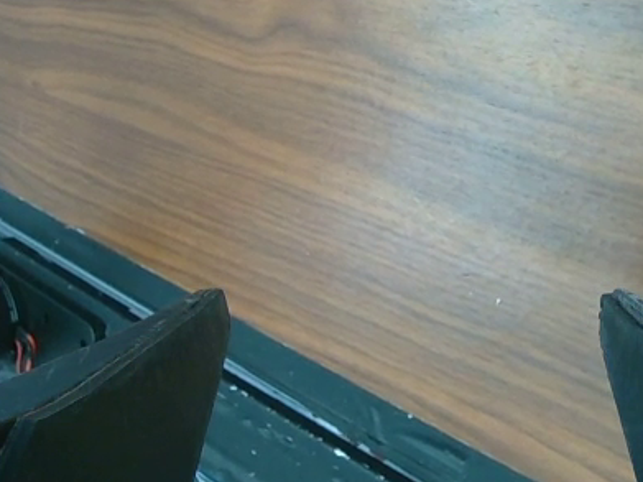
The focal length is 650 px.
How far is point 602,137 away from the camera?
9.46 inches

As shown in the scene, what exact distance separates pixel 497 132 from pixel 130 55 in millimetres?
238

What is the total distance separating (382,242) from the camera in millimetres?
308

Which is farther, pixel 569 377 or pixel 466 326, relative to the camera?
pixel 466 326

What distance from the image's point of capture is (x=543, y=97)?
0.253 meters

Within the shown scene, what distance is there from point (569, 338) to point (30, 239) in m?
0.387

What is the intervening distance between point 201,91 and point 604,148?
0.730 feet

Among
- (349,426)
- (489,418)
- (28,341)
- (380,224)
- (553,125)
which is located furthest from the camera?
(28,341)

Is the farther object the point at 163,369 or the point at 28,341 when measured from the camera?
the point at 28,341

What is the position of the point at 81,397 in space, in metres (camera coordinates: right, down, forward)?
(-0.032, 0.021, 0.092)

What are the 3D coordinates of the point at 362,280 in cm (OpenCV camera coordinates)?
(2.1, 1.9, 31.8)

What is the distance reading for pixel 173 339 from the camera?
0.124 meters

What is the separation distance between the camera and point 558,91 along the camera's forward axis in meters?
0.248

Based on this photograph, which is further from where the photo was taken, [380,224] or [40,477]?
[380,224]

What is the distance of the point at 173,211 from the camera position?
1.288 feet

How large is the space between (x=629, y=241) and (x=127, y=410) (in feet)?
0.662

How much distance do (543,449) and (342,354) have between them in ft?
0.356

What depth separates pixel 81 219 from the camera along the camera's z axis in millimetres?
446

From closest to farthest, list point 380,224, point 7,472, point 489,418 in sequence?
1. point 7,472
2. point 489,418
3. point 380,224

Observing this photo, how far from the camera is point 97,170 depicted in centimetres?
43.1

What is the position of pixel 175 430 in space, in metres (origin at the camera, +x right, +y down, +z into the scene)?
(-0.026, 0.035, 0.124)

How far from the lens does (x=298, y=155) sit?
1.091 ft

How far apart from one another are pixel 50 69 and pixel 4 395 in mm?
402
